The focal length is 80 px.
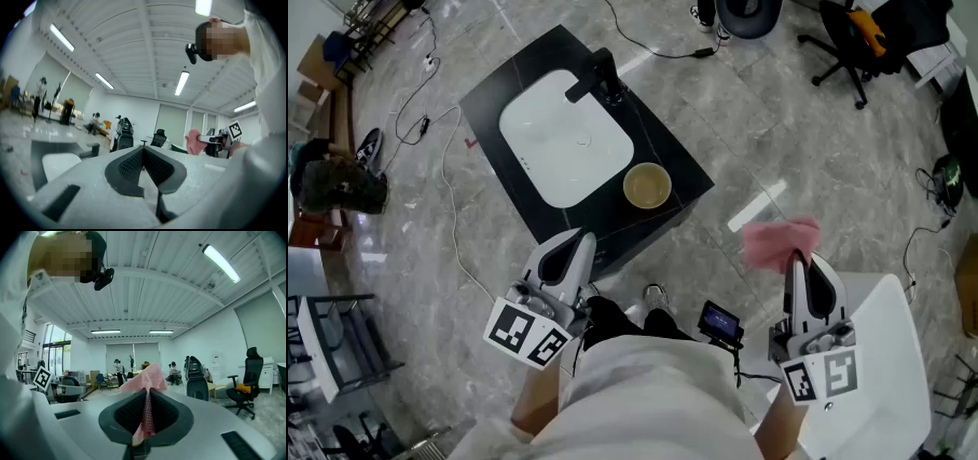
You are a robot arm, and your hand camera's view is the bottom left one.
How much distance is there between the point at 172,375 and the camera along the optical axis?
11.041ft

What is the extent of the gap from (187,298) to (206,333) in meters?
1.782

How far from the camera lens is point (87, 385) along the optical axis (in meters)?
3.106

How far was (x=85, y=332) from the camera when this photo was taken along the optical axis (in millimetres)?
3208

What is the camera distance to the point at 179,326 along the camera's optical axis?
10.969 ft

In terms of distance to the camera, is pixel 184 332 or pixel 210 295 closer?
pixel 210 295

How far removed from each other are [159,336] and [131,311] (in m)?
2.835

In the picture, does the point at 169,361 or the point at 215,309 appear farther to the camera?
the point at 169,361

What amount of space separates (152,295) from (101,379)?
414.3 centimetres

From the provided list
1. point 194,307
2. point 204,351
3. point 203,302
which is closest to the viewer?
point 203,302

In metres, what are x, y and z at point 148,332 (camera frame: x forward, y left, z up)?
(4.189, -0.277, 0.734)

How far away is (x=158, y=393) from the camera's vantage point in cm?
8.7

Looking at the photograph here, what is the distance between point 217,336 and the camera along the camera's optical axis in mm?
2072

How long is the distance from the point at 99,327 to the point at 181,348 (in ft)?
14.271

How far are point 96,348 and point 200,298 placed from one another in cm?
510.8

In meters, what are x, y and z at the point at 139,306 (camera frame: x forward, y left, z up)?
(2.219, 0.119, 1.200)

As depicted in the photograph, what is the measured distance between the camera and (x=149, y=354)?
4580 millimetres

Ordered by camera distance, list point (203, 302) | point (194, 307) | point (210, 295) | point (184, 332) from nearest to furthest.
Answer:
point (210, 295)
point (203, 302)
point (194, 307)
point (184, 332)

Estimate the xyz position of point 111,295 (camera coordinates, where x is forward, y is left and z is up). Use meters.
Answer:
(1.700, 0.805, 1.258)

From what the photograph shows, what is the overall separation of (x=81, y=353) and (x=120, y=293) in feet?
12.636

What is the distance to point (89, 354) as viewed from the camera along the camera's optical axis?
12.396ft

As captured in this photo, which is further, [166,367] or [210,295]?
[166,367]

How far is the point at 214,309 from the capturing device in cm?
200.1
